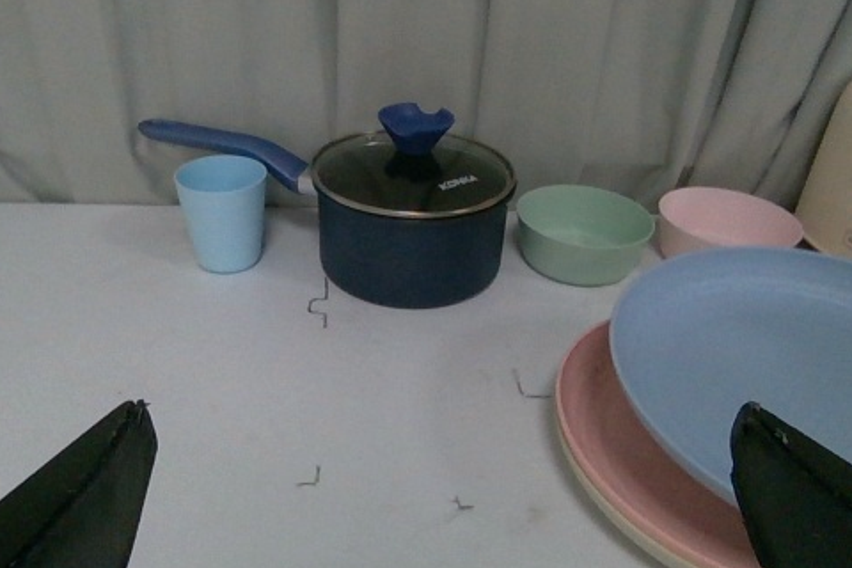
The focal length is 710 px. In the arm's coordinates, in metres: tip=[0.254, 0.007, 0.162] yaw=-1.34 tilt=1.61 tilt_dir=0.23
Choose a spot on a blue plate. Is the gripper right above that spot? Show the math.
Blue plate: pixel (812, 336)
Spot straight below the gripper: below the picture
Gap right in the picture ≈ 0.278 m
Gap up in the picture ≈ 0.284 m
Picture right, in the arm's axes = (cos(yaw), sin(yaw)) = (cos(-1.34), sin(-1.34)) = (0.229, -0.973)
Picture up, in the arm's axes = (-sin(yaw), cos(yaw)) = (0.973, 0.229)
Move = gap right × picture right + gap up × picture up = 0.278 × (0.229, -0.973) + 0.284 × (0.973, 0.229) = (0.340, -0.205) m
New position = tip + move = (0.254, 0.007) + (0.340, -0.205) = (0.594, -0.198) m
Distance to move = √(0.340² + (-0.205)²) = 0.397 m
Lined up (within 0.02 m)? 0.397 ≥ 0.02, so no
